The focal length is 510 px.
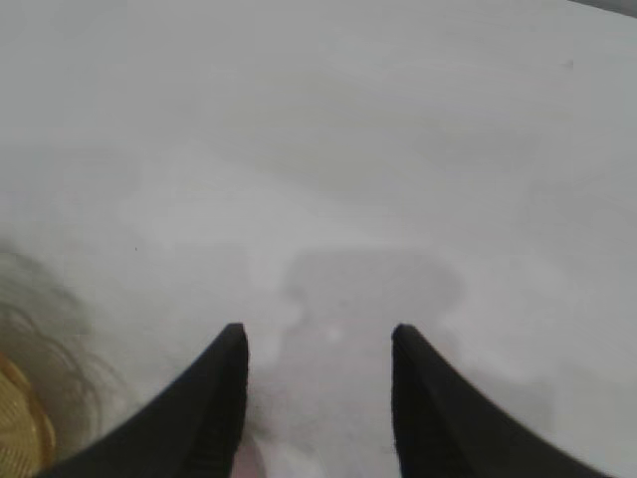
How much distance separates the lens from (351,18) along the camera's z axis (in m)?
0.266

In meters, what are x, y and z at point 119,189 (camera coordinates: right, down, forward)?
(-0.103, -0.020, 0.261)

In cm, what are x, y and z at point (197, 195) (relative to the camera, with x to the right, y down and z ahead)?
(-6.3, -1.7, 25.6)

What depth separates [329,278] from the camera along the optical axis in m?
0.239

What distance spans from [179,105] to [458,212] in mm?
152

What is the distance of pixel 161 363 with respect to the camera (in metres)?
0.242

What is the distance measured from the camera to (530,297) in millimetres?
227

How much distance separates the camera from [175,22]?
277 mm

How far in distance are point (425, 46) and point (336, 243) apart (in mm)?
110

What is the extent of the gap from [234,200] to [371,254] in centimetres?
7.3

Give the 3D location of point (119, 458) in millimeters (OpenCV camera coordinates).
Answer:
(-27, 31, 68)

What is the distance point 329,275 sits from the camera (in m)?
0.239

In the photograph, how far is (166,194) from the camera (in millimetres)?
258

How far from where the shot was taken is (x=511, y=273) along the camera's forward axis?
23.0cm

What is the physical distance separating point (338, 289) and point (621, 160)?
0.144 m

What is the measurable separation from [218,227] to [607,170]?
0.185 meters

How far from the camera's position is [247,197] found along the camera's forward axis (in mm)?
252

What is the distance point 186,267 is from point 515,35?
0.651 feet
